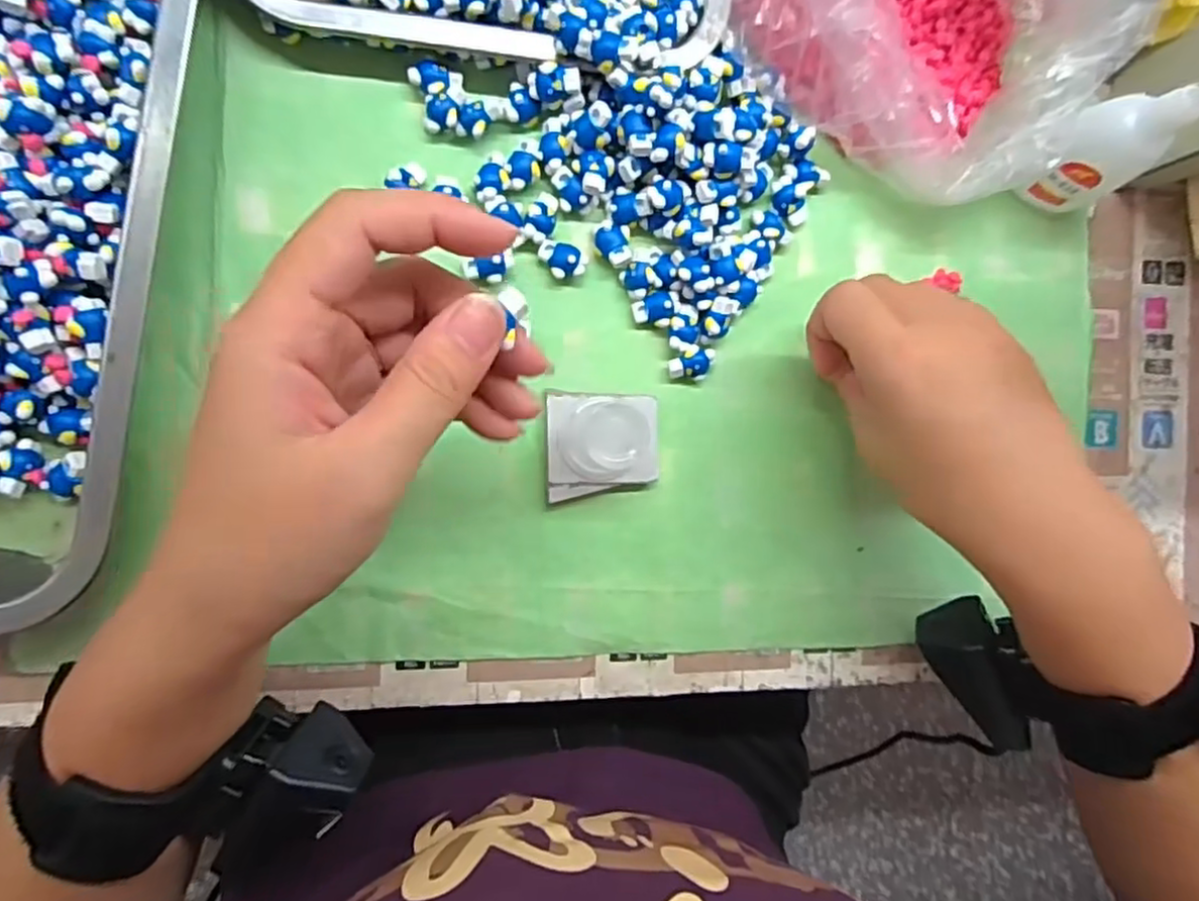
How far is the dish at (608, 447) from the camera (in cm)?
30.5
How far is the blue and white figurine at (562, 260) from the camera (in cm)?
30.3
